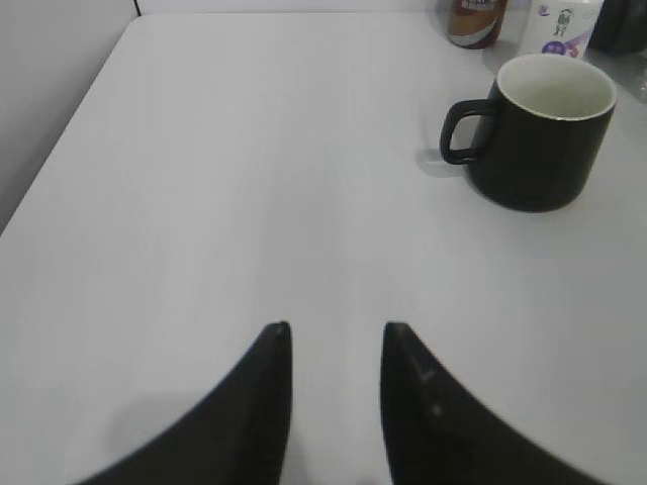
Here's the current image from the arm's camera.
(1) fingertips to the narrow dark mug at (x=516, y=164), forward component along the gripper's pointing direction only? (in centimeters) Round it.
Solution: About 25 centimeters.
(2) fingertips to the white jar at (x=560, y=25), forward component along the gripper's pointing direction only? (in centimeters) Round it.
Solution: About 37 centimeters.
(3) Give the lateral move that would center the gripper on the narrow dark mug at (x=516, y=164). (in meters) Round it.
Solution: Right by 0.13 meters.
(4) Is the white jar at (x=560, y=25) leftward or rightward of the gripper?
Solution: Right.
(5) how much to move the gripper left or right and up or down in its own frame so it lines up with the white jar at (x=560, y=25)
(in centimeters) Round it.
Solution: Right by 20 centimeters and up by 8 centimeters.
